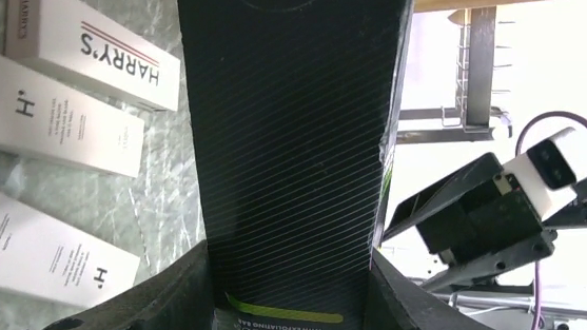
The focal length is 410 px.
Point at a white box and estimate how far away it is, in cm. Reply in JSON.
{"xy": [61, 37], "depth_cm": 30.6}
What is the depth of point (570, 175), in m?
0.319
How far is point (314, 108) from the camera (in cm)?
9.7
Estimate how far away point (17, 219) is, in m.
0.277
